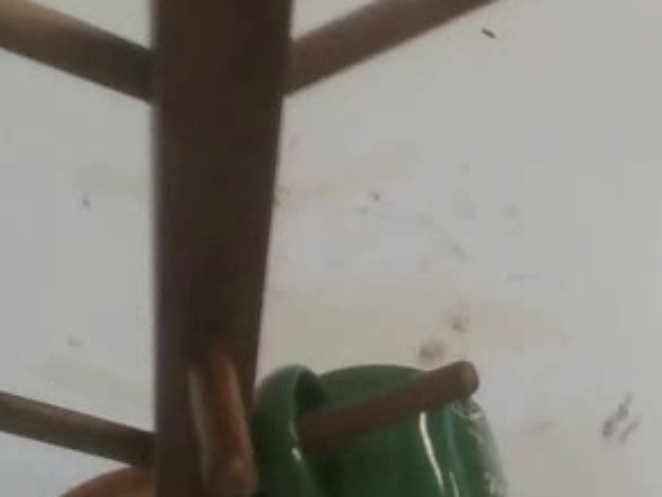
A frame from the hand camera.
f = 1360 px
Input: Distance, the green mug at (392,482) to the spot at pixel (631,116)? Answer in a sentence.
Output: distance from the green mug at (392,482) to the spot at pixel (631,116) is roughly 354 mm
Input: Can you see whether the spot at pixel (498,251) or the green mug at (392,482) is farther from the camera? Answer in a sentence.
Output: Looking at the spot at pixel (498,251) and the green mug at (392,482), the one further back is the spot at pixel (498,251).
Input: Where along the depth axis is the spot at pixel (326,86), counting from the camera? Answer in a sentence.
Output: Relative to the camera, the spot at pixel (326,86) sits at a depth of 651 mm.
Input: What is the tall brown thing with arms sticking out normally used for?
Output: It is used for hanging up mugs.
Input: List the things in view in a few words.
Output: wooden mug tree, green mug, part of an orange-brown object
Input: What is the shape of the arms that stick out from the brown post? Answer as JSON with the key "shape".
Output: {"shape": "cylindrical"}
